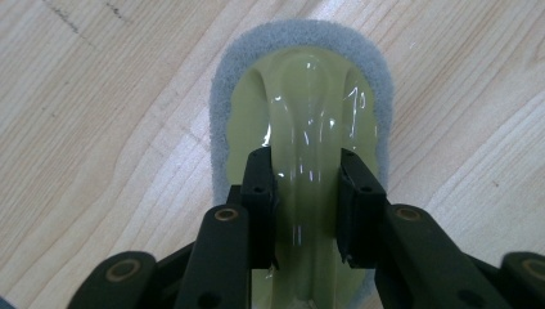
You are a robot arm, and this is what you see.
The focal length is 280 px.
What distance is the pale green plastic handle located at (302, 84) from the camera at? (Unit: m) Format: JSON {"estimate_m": 0.084}
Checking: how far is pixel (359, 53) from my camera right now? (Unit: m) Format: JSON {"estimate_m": 0.133}
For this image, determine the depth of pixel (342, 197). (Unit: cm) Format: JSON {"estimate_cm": 8.4}
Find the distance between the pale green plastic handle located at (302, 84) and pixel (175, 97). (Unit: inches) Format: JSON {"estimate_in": 3.2}
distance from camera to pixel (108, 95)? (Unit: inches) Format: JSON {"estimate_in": 5.6}
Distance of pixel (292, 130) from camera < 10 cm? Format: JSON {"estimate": true}
